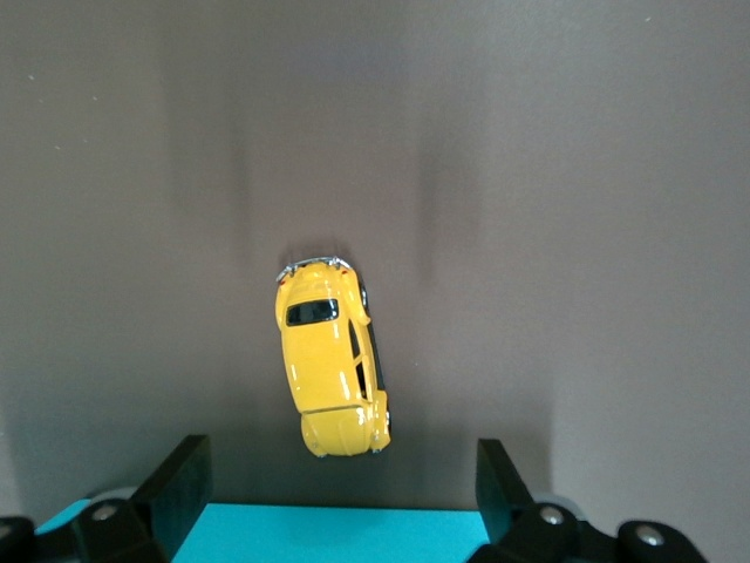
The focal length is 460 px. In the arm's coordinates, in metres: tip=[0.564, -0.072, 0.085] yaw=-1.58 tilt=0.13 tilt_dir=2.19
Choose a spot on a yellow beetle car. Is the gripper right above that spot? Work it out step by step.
Yellow beetle car: at (334, 375)
Where the gripper would land: (369, 376)
Offset right in the picture ≈ -0.015 m
Offset up in the picture ≈ 0.004 m
Picture right, in the arm's axes = (cos(yaw), sin(yaw)) = (cos(-1.58), sin(-1.58)) = (-0.009, -1.000)
Picture up, in the arm's axes = (-sin(yaw), cos(yaw)) = (1.000, -0.009)
Move = offset right × picture right + offset up × picture up = -0.015 × (-0.009, -1.000) + 0.004 × (1.000, -0.009) = (0.004, 0.015) m
Goal = tip + move = (0.564, -0.072) + (0.004, 0.015) = (0.568, -0.057) m
Length of the move = √(0.004² + 0.015²) = 0.016 m
Lined up (within 0.02 m)? 0.016 < 0.02, so yes
